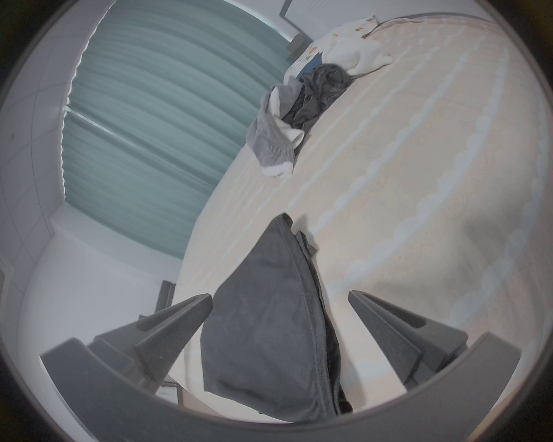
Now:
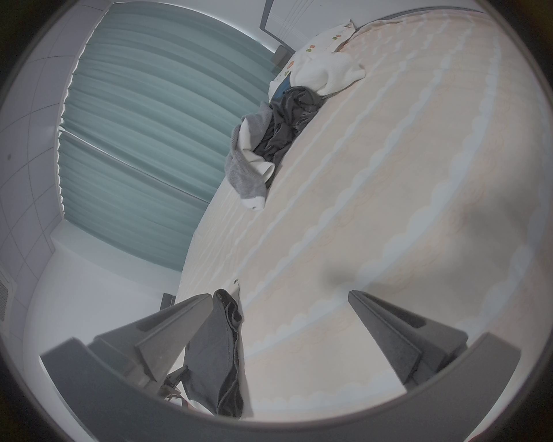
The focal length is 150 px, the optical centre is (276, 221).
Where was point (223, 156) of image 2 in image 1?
[232, 141]
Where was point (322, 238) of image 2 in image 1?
[374, 184]
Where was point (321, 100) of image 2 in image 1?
[350, 80]
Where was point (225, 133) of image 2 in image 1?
[235, 117]
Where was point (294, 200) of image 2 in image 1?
[333, 159]
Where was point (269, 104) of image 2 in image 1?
[299, 78]
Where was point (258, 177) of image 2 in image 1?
[287, 143]
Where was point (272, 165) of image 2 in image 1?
[302, 132]
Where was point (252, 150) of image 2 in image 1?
[281, 118]
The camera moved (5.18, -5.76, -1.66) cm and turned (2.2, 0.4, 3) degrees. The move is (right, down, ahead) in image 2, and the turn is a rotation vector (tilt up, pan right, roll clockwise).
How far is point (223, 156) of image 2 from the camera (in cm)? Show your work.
Same point in image 1: (232, 141)
Lens distortion: too large to triangulate
Estimated depth ≈ 142.9 cm
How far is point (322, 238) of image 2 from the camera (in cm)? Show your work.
Same point in image 1: (374, 184)
Lens distortion: too large to triangulate
Estimated depth ≈ 15.7 cm
